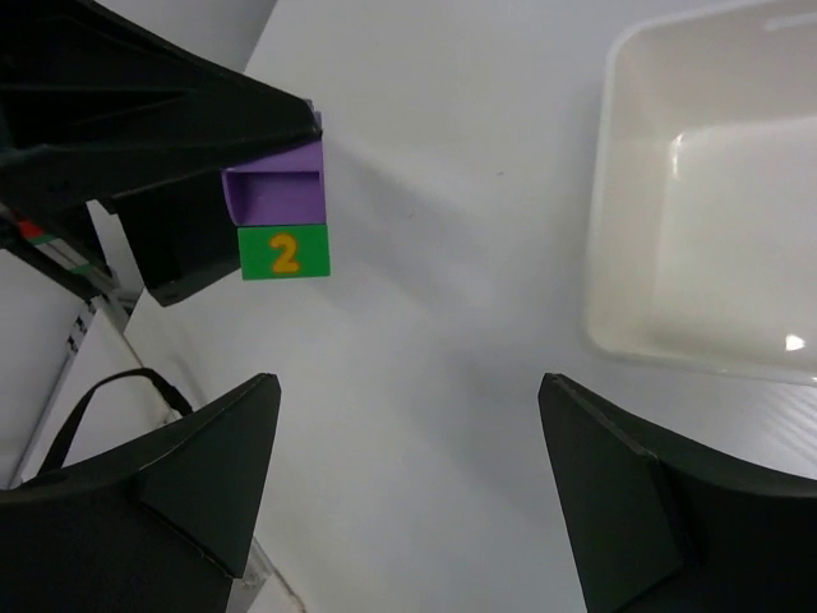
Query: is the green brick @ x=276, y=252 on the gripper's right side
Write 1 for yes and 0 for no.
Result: 0
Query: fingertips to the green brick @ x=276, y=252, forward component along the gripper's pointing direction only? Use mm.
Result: 51 mm
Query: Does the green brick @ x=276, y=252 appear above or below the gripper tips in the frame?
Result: above
